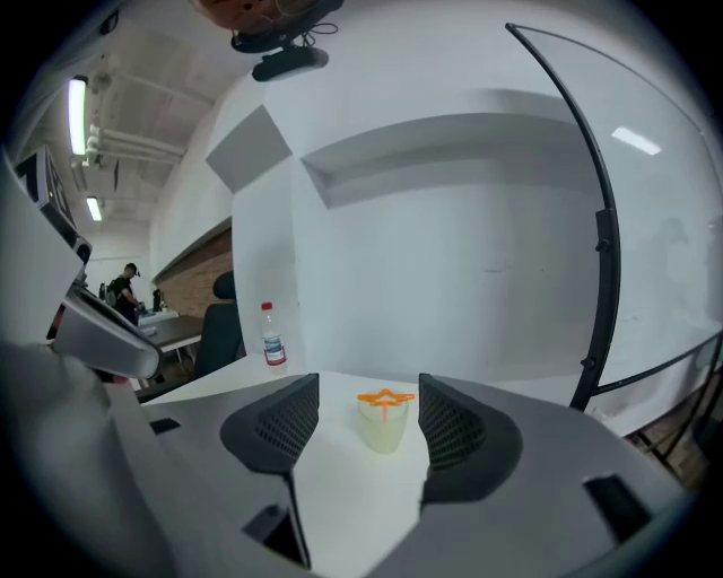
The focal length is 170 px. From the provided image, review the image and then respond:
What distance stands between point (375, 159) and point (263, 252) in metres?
0.551

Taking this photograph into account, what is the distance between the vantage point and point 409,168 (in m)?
0.535

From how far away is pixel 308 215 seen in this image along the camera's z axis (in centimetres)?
56.8

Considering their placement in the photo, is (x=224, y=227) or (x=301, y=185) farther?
(x=224, y=227)

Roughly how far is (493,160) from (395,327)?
69.9 centimetres

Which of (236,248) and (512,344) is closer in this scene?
(512,344)

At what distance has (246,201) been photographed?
60.3 cm

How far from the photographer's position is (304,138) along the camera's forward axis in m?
0.491

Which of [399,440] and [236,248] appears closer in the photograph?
[399,440]

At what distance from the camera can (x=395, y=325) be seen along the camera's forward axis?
1.992 feet

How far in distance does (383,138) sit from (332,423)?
2.603 feet

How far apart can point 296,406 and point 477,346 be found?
2.015 feet

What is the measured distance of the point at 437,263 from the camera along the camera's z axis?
538mm

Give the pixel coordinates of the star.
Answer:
(385, 397)

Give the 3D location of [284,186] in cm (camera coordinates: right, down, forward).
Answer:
(-27.9, -35.2, 51.3)

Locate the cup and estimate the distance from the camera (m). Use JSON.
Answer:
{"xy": [383, 428], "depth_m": 0.207}

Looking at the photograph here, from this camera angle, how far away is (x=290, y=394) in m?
0.076

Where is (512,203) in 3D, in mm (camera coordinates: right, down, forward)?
(489, -278, 426)

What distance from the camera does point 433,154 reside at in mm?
498
